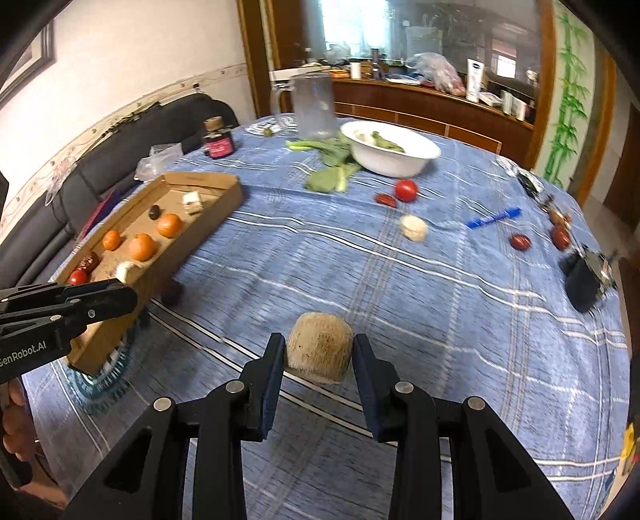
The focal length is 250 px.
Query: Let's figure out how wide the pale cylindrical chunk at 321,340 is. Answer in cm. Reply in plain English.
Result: Somewhere near 3.0 centimetres.
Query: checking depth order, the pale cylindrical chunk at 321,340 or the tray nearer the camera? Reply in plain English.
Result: I'd say the pale cylindrical chunk.
